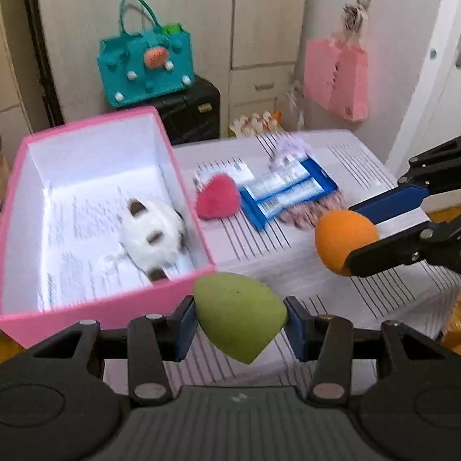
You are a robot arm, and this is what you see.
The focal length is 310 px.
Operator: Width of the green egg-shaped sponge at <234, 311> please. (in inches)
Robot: 1.8 in.
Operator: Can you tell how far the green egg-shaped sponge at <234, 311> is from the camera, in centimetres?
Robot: 13.0 cm.
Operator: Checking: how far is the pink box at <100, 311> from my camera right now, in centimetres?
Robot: 21.3 cm.
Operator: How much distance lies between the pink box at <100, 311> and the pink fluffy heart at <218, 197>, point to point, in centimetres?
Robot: 22.1 cm.
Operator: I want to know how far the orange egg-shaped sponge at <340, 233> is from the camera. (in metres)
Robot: 0.173 m.
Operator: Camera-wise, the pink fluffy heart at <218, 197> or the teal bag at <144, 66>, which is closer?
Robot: The pink fluffy heart.
